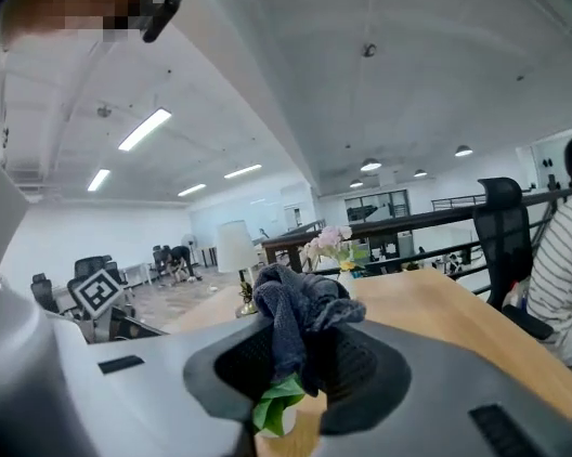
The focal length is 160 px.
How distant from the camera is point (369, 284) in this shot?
25.49 inches

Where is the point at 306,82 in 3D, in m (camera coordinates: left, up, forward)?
(-0.279, 2.425, 2.192)

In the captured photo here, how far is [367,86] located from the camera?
7.213ft

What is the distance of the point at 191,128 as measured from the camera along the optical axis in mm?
2948

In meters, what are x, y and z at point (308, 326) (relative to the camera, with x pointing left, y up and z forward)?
(-0.012, -0.057, 0.086)

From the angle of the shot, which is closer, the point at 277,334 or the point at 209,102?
the point at 277,334

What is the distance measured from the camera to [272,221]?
17.102ft

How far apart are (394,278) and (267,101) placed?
154.0 cm

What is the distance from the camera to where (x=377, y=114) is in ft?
9.762

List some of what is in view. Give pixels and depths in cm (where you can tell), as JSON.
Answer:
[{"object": "cloth", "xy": [297, 309], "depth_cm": 9.1}, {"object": "plant leaf", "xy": [278, 406]}]

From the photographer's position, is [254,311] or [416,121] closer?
[254,311]

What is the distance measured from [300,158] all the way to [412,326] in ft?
8.891

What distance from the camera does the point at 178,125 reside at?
8.859ft

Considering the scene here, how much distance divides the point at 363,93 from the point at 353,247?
344.3 cm

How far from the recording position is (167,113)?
5.317 feet

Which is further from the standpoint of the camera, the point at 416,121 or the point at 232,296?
the point at 416,121

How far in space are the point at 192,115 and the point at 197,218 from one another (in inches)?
146.07

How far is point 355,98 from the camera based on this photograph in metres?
2.537
